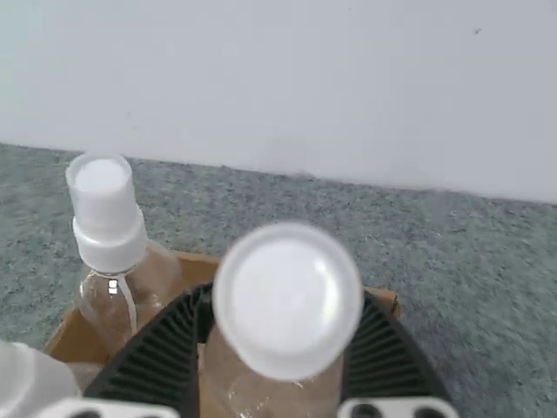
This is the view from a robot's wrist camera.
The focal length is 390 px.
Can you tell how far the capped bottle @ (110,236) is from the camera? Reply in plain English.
The camera is separated from the capped bottle @ (110,236) by 13.7 cm.
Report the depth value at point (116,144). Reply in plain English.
Judging by eye, point (116,144) is 35.5 cm from the camera.
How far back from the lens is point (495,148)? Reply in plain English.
Point (495,148) sits 31.6 cm from the camera.
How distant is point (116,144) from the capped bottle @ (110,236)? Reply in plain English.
A straight line from the capped bottle @ (110,236) to point (116,144) would be 24.6 cm long.
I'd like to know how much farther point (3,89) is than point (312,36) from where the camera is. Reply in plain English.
The depth of point (3,89) exceeds that of point (312,36) by 5.7 cm.
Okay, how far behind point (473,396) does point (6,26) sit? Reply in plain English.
Along the optical axis, point (6,26) lies beyond point (473,396) by 5.2 cm.
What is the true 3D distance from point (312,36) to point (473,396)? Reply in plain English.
The Euclidean distance from point (312,36) to point (473,396) measures 24.8 cm.
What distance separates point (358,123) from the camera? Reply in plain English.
Point (358,123) is at a depth of 31.3 cm.
